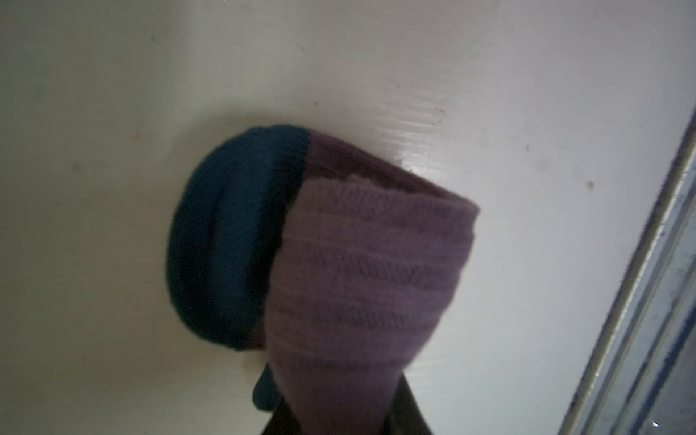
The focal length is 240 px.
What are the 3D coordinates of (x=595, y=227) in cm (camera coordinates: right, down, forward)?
(12.7, 0.5, 12.4)

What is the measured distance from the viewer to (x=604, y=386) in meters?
0.161

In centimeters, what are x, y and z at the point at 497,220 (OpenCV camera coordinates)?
(6.8, 0.1, 11.0)

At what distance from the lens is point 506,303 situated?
0.125 meters

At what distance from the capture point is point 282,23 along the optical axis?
0.244 feet

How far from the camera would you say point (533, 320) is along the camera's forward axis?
133mm

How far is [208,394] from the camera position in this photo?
0.338 ft

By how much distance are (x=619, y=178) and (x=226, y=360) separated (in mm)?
199

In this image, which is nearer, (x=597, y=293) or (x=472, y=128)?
(x=472, y=128)

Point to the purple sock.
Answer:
(357,272)

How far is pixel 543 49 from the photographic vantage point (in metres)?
0.093

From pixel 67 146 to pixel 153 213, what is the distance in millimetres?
28

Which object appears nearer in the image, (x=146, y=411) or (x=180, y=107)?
(x=180, y=107)

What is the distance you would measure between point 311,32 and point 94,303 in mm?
114

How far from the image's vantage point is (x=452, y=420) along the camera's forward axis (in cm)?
14.1

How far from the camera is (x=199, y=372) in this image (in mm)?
100

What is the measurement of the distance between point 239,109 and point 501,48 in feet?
0.317

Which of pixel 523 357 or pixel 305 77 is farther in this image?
pixel 523 357
